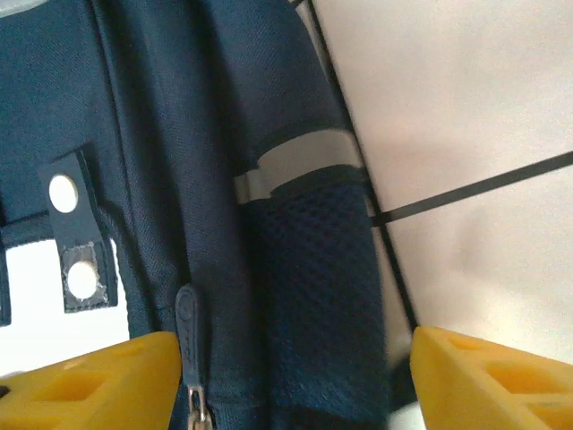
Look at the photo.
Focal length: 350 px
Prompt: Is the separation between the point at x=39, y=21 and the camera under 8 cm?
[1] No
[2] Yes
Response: 1

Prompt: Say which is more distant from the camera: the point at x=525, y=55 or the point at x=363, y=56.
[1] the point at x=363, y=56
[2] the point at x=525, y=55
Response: 1

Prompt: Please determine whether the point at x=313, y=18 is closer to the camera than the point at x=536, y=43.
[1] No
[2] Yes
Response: 1

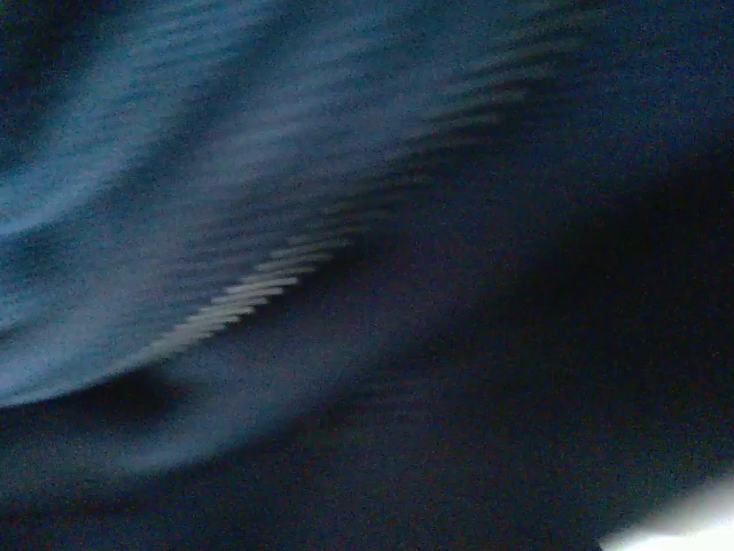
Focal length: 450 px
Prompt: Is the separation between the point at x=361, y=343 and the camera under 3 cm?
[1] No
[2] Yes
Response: 1

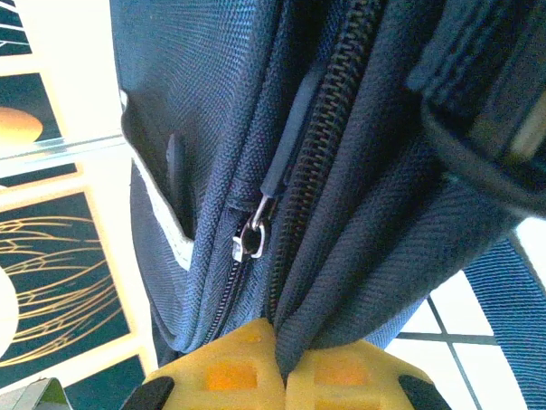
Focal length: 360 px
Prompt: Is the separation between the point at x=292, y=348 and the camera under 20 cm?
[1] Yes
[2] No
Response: 1

